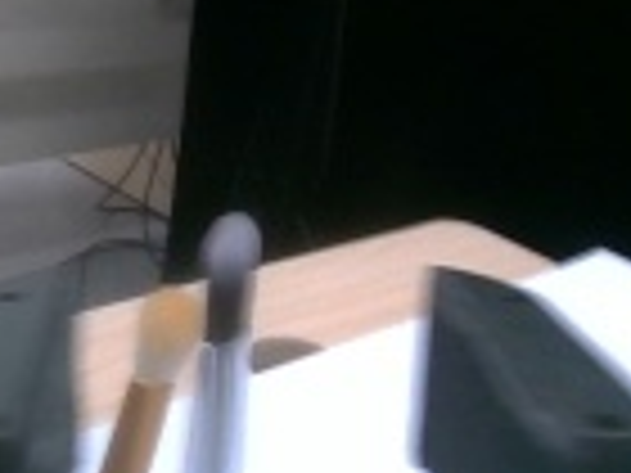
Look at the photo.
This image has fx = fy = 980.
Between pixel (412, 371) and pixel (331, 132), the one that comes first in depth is pixel (412, 371).
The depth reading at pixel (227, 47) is one hundred forty-one centimetres.
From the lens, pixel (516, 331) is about nine centimetres away.
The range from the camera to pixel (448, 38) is one hundred fifty-two centimetres.
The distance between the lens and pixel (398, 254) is sixty-two centimetres.
